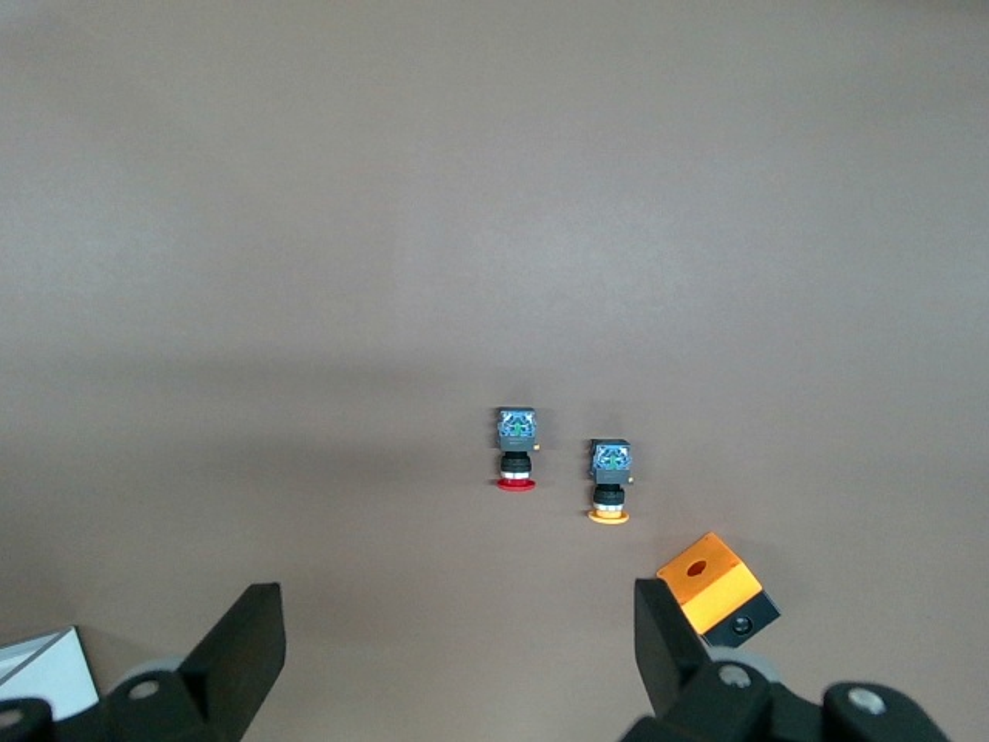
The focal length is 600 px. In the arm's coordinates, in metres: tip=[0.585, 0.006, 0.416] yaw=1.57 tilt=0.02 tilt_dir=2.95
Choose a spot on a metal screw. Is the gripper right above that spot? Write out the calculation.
Metal screw: pixel (863, 699)
Where the gripper would land: (481, 395)
Offset right in the image ≈ 0.068 m
Offset up in the image ≈ 0.013 m (measured parallel to the ground, though from here the point appears below the landing spot)
Image right, in the arm's axes = (cos(yaw), sin(yaw)) = (cos(1.57), sin(1.57)) = (0.001, 1.000)
Image up, in the arm's axes = (-sin(yaw), cos(yaw)) = (-1.000, 0.001)
Move = offset right × image right + offset up × image up = 0.068 × (0.001, 1.000) + 0.013 × (-1.000, 0.001) = (-0.013, 0.068) m
Goal = tip + move = (0.585, 0.006) + (-0.013, 0.068) = (0.572, 0.074) m
Distance to move = √((-0.013)² + 0.068²) = 0.069 m
Lined up (within 0.02 m)? 0.069 ≥ 0.02, so no
